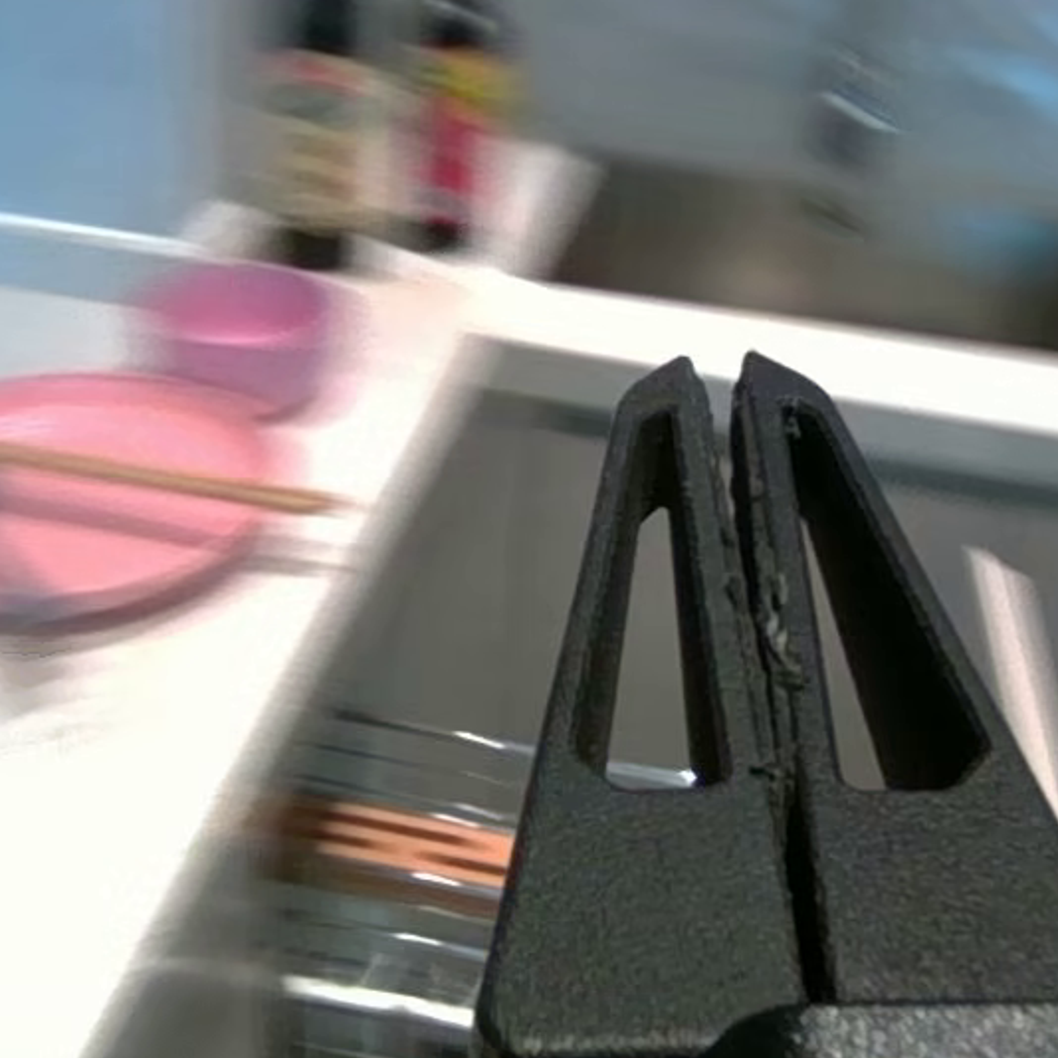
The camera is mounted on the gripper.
- Using the pink bowl located at [236, 314] as the anchor, which vertical direction in the image is the pink plate located at [121, 545]? Answer up or down.
- Down.
- Is the pink bowl located at [236, 314] too wide for fingers limited to a 47 mm opening? Yes or no?
- Yes.
- Relative to the chopstick located at [244, 492], how far left/right, up/down and forward/back is the pink bowl located at [236, 314], using the camera's directions?
- 38 mm left; 99 mm up; 123 mm forward.
- Does the pink plate located at [121, 545] have to shift right or left so it's in the horizontal middle of the photo?
- Right.
